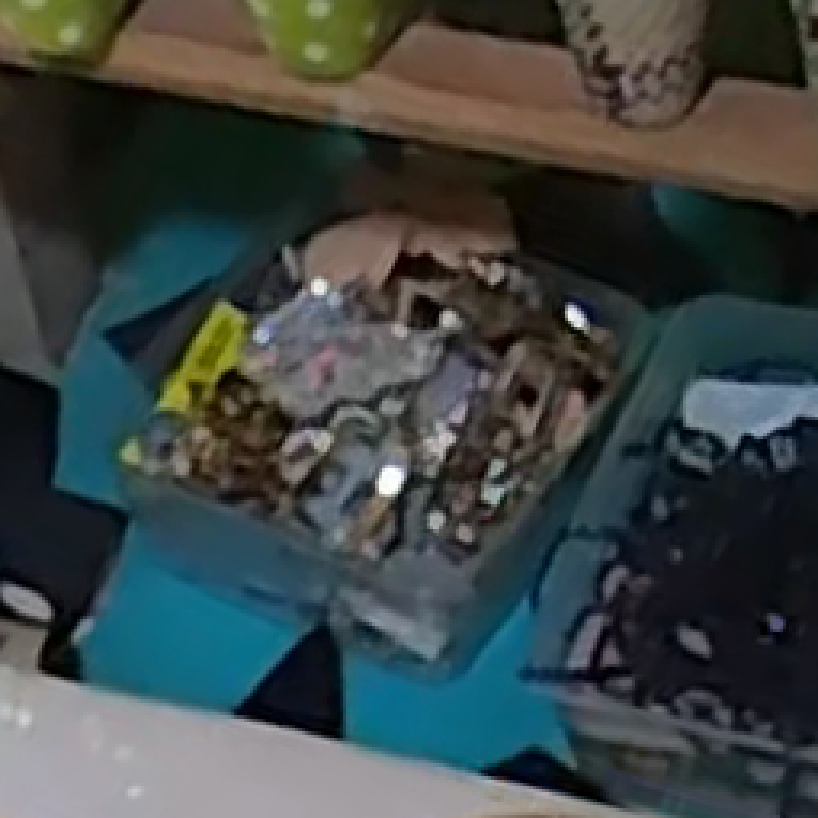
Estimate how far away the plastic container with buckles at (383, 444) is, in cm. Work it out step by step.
Edges: (538, 257), (351, 639)
Actual size ≈ 16.1 cm
Size in pixels = √((538 − 351)² + (639 − 257)²) = 425 px
Focal length ≈ 2330 px
Distance = focal length × actual size / size in pixels = 2330 × 16.1 / 425 = 88.3 cm
